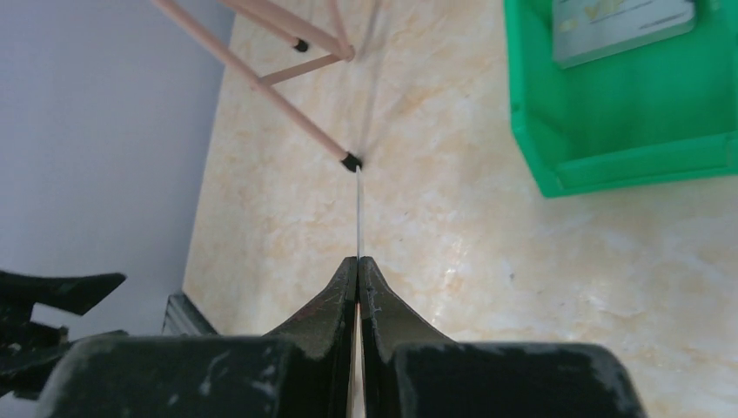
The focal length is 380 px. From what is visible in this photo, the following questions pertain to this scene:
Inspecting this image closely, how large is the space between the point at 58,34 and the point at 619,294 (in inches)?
36.35

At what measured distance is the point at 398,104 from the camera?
1.447 ft

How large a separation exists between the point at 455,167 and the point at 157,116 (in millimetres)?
708

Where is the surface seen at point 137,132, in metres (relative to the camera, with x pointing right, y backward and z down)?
(-0.487, -0.786, -0.166)

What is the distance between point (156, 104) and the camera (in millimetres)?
796

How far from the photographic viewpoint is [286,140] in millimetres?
604

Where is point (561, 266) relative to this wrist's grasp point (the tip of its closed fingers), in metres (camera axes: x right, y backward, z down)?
(0.157, -0.149, 0.023)

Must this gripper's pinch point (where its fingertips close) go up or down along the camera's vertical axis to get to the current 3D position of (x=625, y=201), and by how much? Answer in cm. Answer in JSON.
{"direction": "up", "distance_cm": 2.8}

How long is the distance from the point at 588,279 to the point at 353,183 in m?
0.286

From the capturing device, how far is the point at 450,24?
15.68 inches

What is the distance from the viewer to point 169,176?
2.779 feet

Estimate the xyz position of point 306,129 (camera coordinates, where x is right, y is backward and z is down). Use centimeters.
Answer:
(-7.1, -42.6, -9.3)

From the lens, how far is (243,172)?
2.297 feet

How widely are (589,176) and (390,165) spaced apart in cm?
22.5

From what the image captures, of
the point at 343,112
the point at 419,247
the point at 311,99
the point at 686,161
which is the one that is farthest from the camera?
the point at 311,99

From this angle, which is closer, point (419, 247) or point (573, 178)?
point (573, 178)

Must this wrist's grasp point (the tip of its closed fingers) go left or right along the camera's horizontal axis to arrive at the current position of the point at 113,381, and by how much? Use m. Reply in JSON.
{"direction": "left", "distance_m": 0.017}

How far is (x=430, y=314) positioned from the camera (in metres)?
0.381

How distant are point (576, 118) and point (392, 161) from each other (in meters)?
0.197

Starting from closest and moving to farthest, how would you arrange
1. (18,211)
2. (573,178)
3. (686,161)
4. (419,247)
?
1. (686,161)
2. (573,178)
3. (419,247)
4. (18,211)

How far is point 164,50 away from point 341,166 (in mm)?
560

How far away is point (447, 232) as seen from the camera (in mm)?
376

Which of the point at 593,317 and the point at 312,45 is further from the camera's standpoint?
the point at 312,45

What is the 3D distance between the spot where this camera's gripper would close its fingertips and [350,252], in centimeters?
32.7

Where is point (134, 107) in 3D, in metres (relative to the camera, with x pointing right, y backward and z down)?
(-0.487, -0.773, -0.216)

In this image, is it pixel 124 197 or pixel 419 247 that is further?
pixel 124 197

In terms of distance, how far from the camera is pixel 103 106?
0.737m
